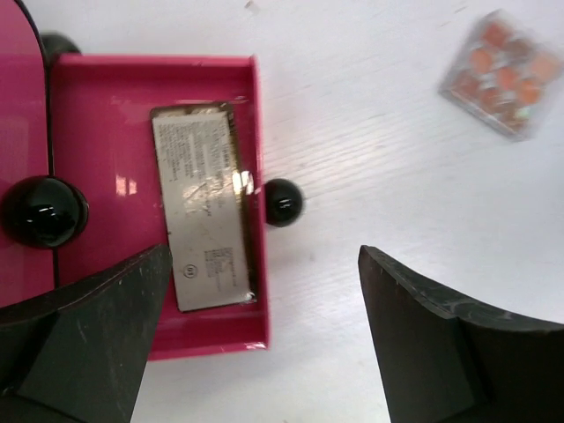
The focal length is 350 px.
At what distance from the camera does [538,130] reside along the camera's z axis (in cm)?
25.4

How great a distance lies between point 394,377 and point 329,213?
0.486 feet

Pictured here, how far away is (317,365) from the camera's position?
0.24 m

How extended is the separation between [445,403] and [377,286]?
0.165 feet

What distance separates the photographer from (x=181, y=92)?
0.22 meters

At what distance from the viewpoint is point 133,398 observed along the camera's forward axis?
0.378 ft

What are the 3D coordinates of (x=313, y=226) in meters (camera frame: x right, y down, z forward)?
(0.027, 0.008, 0.243)

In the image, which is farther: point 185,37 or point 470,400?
point 185,37

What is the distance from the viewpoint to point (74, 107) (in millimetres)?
214

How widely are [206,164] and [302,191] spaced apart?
0.07 metres

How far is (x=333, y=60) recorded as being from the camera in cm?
24.3

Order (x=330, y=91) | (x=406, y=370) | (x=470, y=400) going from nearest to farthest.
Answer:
(x=470, y=400), (x=406, y=370), (x=330, y=91)

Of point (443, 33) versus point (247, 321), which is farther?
point (443, 33)

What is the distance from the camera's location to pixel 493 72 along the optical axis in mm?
246

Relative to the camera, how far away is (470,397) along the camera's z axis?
0.215 ft

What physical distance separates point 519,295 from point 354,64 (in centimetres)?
20.9

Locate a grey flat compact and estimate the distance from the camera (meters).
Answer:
(198, 207), 0.216 meters

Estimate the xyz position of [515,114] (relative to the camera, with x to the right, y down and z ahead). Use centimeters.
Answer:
(17.4, -7.3, 24.8)
